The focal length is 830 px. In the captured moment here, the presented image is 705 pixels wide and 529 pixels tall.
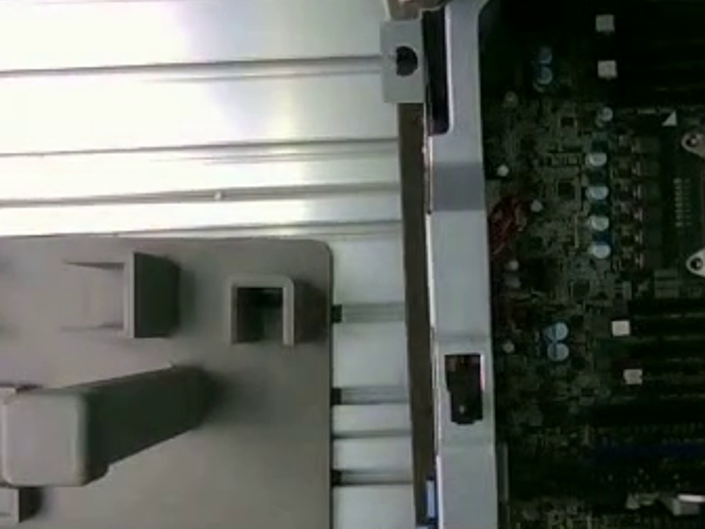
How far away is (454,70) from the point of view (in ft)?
0.82

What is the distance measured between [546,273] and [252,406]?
0.501 ft

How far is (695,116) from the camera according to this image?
368 millimetres

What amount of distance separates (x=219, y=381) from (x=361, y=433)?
0.07m

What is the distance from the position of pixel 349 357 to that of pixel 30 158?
18.2cm

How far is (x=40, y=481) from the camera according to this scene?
26.9 cm

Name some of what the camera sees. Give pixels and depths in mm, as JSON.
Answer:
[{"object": "grey fixture plate", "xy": [87, 450], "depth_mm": 270}]

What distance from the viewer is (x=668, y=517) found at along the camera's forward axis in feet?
1.18

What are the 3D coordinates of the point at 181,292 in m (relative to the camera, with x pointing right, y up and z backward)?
(-0.080, -0.014, -0.411)

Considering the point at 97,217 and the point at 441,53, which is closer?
the point at 441,53

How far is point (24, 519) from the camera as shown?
1.330 ft

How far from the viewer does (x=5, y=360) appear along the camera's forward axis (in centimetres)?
41.8

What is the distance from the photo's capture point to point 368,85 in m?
0.41

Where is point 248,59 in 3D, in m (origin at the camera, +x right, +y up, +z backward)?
(-0.048, 0.097, -0.417)

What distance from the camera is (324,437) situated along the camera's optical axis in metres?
0.40

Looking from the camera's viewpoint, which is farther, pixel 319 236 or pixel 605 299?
pixel 319 236

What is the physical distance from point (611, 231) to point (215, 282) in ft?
0.62

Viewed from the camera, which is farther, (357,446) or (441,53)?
(357,446)
